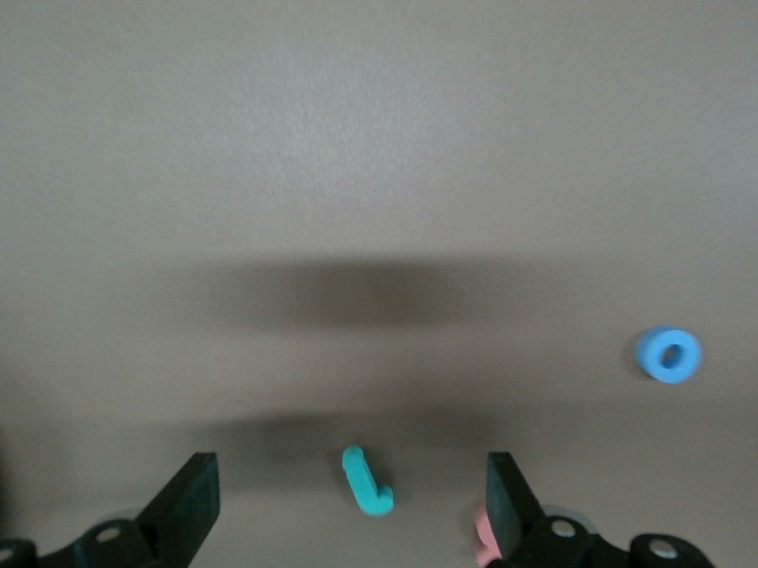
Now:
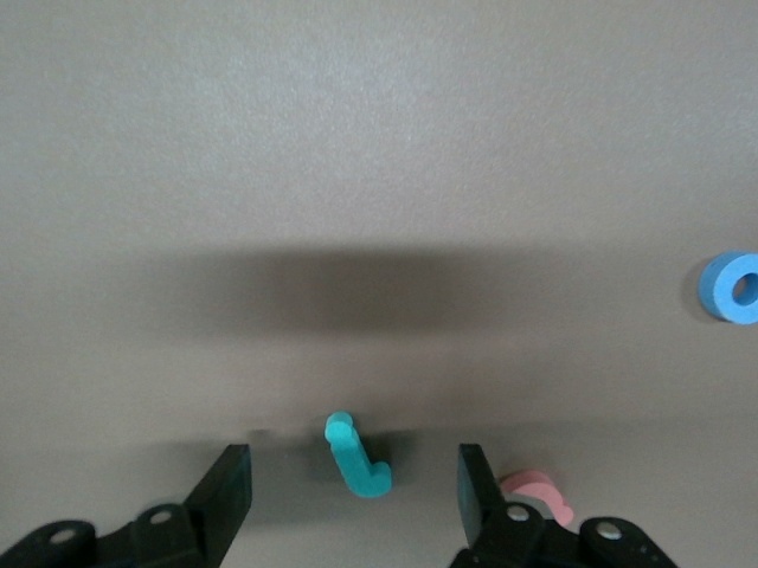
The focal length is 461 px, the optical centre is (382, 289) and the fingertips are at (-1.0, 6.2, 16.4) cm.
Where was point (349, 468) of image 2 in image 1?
[361, 490]
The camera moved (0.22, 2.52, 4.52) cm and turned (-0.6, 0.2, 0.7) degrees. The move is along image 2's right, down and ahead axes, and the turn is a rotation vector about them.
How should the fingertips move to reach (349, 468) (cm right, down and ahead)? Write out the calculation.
Match in image 1: (361, 490)
Lens distortion: small
Corrected for the turn = (361, 490) rotated by (0.6, -0.2, -0.7) degrees = (362, 485)
Disparity in y = 485 - 468 = 17 px
Pixels from centre = 485 - 289 = 196 px
Depth = (focal length * move down - pixels from centre * move ahead) / disparity = (461 * 2.52 - 196 * 4.52) / 17 = (1161.72 - 885.92) / 17 = 275.8 / 17 = 16.2 cm
Right of the camera = (x - centre x) * depth / focal length = (349 - 382) * 16.2 / 461 = -1.2 cm
Down from the camera = (y - centre y) * depth / focal length = (468 - 289) * 16.2 / 461 = 6.3 cm
Offset = (right, down, depth) - fingertips = (-1.2, 6.3, 16.2) - (-1.0, 6.2, 16.4) = (-0.2, 0.1, -0.2) cm
Between the fingers? yes
